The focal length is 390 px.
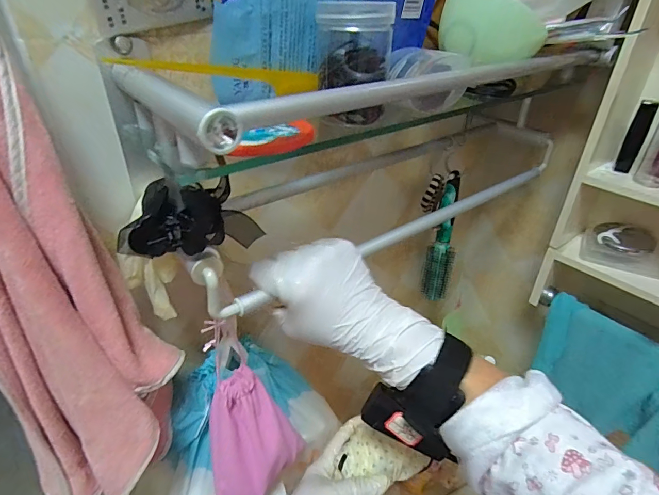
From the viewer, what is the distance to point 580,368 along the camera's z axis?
1.806 feet

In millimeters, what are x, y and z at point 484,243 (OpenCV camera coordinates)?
(291, -7, 724)

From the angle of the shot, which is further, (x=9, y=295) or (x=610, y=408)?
(x=610, y=408)

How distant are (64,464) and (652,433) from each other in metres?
0.651

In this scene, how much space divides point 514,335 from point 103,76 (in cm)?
78.1

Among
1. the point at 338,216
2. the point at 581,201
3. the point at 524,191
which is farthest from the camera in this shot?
the point at 524,191

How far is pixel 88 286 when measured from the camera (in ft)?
0.852

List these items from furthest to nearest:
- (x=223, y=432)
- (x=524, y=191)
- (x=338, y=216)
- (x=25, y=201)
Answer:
(x=524, y=191) > (x=338, y=216) > (x=223, y=432) > (x=25, y=201)

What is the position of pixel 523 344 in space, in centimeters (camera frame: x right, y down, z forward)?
(37.7, 18.8, 74.9)

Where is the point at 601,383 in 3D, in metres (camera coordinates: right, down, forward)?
(0.377, 0.189, 0.534)

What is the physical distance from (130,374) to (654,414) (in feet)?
1.988

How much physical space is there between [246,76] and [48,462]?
1.117 feet

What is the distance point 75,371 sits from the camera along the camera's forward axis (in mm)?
267

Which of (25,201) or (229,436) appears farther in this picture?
(229,436)

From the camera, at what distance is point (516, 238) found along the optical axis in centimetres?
67.9

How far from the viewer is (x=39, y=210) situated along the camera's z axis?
0.233 meters

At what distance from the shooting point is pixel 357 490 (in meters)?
0.338

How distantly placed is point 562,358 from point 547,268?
139mm

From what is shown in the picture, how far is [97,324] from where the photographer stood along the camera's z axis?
268mm

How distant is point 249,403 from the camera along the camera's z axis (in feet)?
1.239

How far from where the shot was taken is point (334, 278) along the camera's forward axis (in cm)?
29.1

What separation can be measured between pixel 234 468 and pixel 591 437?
0.308 meters

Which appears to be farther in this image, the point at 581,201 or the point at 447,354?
the point at 581,201
